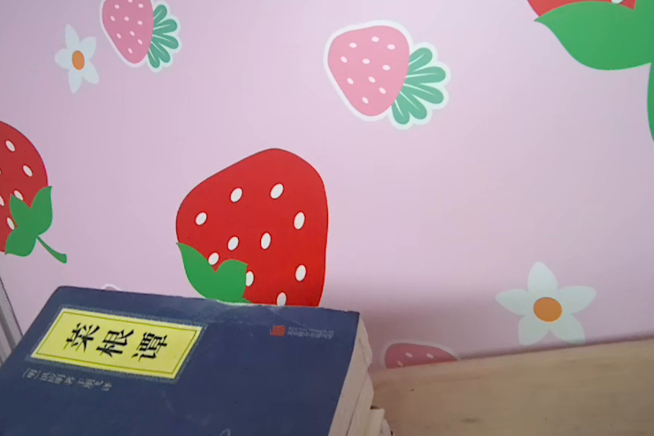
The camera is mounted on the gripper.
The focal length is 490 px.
1. Suppose the picture is shown in a mirror. Does the navy book then appear on the right?
A) no
B) yes
B
2. Suppose the robot wants the navy book to leave its view as fast as possible. Should it rotate the camera left or right?
A) right
B) left
A
